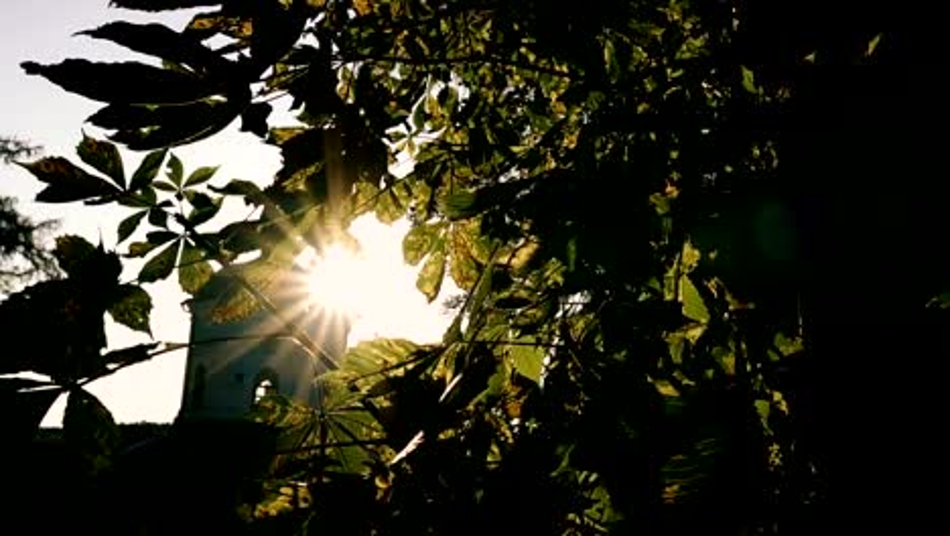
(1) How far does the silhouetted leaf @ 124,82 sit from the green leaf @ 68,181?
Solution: 0.289 metres
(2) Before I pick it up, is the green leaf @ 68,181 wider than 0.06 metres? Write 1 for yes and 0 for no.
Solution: 0
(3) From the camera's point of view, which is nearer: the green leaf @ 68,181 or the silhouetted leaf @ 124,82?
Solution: the silhouetted leaf
